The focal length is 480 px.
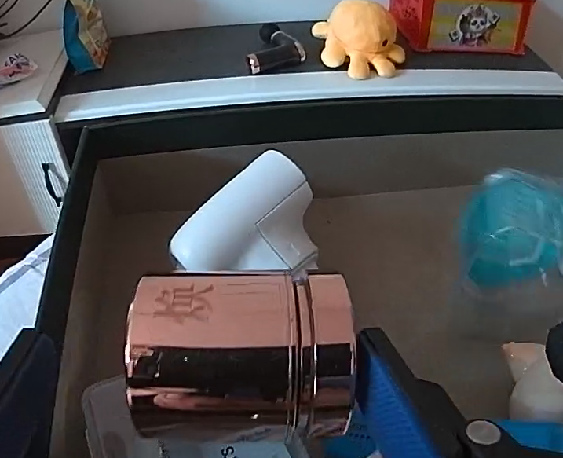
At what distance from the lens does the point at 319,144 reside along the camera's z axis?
0.223 meters

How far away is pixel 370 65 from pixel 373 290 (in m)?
0.864

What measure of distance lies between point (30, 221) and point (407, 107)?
1043mm

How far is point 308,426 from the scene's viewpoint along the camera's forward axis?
105mm

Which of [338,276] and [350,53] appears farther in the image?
[350,53]

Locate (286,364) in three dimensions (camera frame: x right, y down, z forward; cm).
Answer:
(0.2, 2.9, 10.1)

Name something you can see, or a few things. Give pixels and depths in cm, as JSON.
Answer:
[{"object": "white plug-in adapter", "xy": [256, 209], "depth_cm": 17.2}, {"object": "rose-gold metal canister", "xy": [240, 354], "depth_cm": 10.0}, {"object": "dark-rimmed box", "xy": [366, 126], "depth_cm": 22.2}]

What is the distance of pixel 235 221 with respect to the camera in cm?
17.0

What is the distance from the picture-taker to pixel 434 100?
21.8cm

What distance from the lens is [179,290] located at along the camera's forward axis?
0.354ft

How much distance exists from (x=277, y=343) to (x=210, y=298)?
0.060 feet

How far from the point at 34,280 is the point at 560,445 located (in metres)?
0.226

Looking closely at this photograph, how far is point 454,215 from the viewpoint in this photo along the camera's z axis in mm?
242

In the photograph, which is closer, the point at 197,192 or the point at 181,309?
the point at 181,309

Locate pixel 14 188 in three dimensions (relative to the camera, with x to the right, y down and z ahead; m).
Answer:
(-0.587, -0.086, 0.952)

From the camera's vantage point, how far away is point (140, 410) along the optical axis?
0.098 metres

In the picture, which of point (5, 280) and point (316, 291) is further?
point (5, 280)

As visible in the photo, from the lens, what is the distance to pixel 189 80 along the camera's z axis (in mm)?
942
